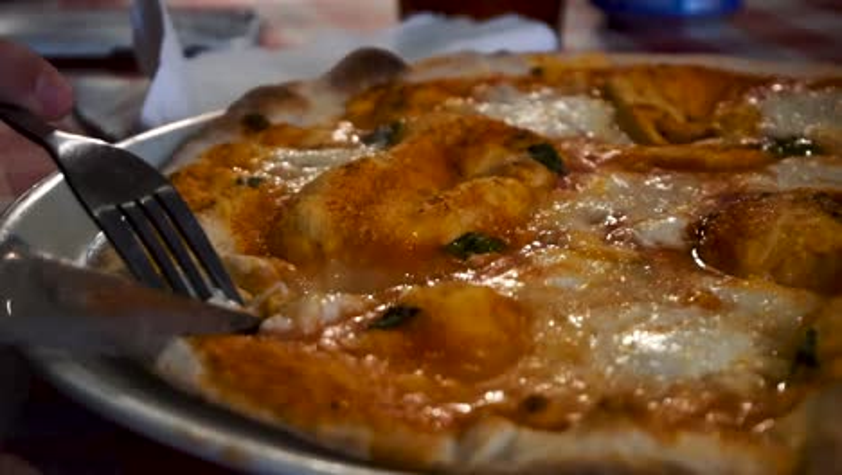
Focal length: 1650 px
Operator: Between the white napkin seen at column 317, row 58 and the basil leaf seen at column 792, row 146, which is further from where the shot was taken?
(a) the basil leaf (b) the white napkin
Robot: (b)
